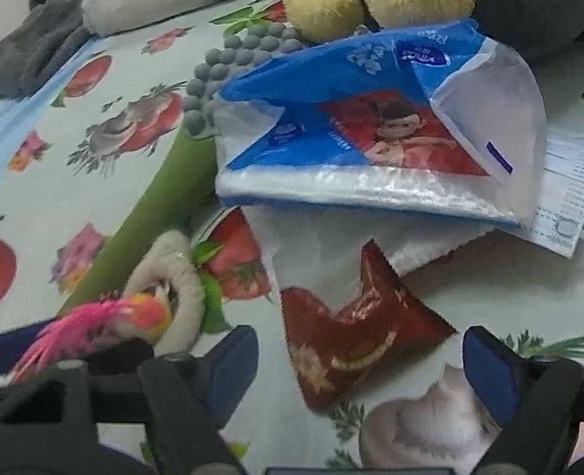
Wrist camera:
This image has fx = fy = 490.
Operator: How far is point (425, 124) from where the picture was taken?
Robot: 7in.
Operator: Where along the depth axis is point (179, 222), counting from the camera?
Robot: 11in.
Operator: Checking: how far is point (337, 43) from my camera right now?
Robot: 7in.
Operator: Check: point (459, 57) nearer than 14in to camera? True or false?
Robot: True.
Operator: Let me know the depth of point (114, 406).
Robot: 4in.
